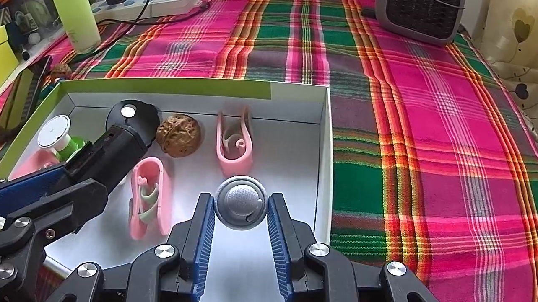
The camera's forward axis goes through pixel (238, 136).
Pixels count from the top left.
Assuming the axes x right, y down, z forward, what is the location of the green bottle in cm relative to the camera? (-22.5, -18.5, 25.9)
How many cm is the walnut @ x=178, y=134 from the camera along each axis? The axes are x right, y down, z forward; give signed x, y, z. (-3.7, -0.2, 15.8)
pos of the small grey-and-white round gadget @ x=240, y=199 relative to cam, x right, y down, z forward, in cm (0.1, 2.8, 11.5)
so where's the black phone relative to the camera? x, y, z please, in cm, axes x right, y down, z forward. (-27.8, -3.9, 24.1)
